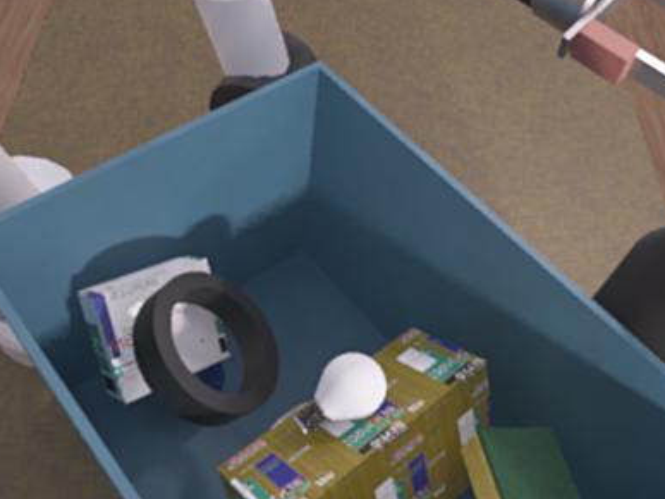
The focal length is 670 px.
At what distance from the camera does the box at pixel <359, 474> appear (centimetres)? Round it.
37 centimeters
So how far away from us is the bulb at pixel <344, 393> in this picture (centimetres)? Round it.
38 centimeters
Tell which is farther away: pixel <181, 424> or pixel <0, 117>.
pixel <0, 117>
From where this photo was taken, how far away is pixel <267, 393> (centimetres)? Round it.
44 centimeters
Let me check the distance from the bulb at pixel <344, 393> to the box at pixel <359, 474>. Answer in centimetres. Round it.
5 centimeters
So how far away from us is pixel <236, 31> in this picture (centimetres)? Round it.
56 centimeters
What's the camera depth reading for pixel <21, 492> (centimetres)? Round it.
50 centimeters
